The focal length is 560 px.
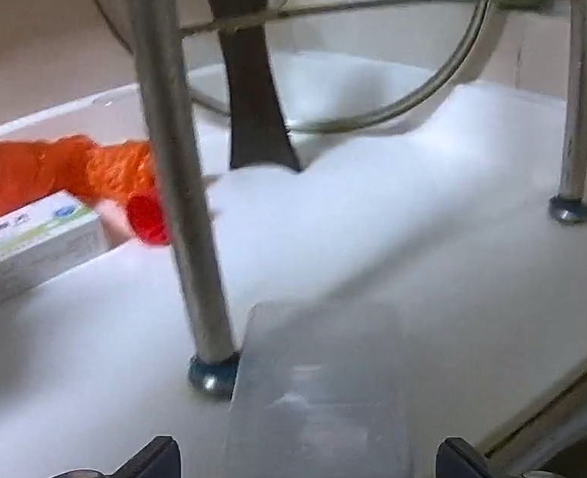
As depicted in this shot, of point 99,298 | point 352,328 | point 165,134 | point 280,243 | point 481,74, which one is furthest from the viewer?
point 481,74

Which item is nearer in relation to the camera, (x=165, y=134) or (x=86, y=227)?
(x=165, y=134)

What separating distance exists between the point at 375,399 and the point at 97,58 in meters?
0.42

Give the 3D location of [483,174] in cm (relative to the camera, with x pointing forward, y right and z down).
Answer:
(39.8, 13.6, -4.9)

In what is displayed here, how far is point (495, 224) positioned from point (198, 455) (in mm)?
224

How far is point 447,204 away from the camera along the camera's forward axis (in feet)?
1.17

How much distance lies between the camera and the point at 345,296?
0.900 ft

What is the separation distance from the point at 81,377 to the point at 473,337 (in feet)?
0.57

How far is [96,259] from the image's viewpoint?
13.21 inches

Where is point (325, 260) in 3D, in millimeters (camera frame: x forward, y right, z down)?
(305, 17, 11)

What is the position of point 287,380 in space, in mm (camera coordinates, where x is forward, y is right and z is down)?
(223, -3, 56)

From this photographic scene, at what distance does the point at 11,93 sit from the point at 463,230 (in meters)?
0.40

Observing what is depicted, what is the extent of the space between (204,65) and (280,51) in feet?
0.29

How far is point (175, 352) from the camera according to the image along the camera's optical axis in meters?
0.25

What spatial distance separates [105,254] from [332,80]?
29.3 cm

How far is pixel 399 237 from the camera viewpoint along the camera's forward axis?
322 millimetres

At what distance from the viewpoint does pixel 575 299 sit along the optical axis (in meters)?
0.26

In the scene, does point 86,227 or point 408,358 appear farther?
point 86,227

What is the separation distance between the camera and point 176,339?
10.05 inches

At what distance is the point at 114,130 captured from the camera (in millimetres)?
514

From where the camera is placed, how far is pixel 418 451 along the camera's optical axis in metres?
0.19

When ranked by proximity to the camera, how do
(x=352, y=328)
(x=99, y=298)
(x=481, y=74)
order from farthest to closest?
(x=481, y=74)
(x=99, y=298)
(x=352, y=328)
